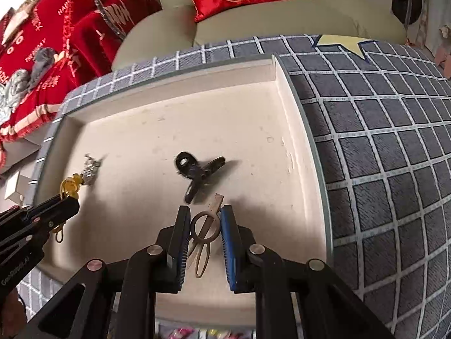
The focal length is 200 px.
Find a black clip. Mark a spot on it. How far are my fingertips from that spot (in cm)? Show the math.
Where the fingertips would meet: at (205, 217), depth ≈ 12.9 cm
Black clip: at (196, 171), depth ≈ 14.5 cm
Ahead = object depth - fingertip depth = 14.5 - 12.9 = 1.6 cm
Right of the fingertips ≈ -0.6 cm
Down from the fingertips ≈ -3.0 cm
Straight-line distance = √(ahead² + right² + down²) = √(1.6² + (-0.6)² + (-3.0)²) = 3.5 cm
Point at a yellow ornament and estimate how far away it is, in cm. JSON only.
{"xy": [69, 187], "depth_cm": 17.0}
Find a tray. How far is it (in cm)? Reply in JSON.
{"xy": [303, 149], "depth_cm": 13.1}
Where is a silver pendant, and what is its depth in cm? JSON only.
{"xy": [92, 166], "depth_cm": 19.6}
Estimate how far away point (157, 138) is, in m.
0.193
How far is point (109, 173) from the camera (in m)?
0.192
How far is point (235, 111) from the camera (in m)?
0.182
